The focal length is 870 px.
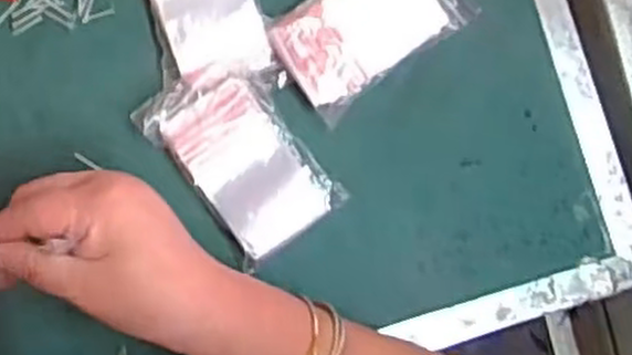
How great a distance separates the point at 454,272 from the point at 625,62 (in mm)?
164

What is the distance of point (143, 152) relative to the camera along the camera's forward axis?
0.49m

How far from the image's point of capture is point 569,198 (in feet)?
1.75

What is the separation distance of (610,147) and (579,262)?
72 millimetres

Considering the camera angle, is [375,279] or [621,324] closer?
[375,279]

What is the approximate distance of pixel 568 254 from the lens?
0.52 metres

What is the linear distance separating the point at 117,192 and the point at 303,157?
12.2cm

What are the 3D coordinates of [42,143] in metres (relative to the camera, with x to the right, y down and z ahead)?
(-0.156, -0.019, 0.482)

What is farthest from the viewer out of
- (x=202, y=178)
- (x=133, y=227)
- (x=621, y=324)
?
(x=621, y=324)

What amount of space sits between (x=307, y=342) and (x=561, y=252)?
17.5cm

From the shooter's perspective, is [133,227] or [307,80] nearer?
[133,227]

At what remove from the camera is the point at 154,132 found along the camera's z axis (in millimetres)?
479

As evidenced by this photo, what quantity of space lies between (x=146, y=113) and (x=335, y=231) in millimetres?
126

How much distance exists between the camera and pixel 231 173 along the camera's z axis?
48.2cm

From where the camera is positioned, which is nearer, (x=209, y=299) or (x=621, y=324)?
(x=209, y=299)

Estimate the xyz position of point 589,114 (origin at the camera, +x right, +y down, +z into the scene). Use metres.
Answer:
(0.163, -0.038, 0.537)

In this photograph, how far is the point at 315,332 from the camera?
445mm

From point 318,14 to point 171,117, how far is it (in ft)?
0.33

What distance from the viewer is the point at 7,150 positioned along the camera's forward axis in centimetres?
47.9

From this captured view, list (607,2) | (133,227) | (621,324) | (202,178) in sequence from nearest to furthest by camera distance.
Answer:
(133,227) → (202,178) → (607,2) → (621,324)

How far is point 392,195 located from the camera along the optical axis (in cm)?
51.6

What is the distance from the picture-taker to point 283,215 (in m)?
0.48

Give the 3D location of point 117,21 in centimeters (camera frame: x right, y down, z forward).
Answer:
(-11.5, -9.0, 49.2)
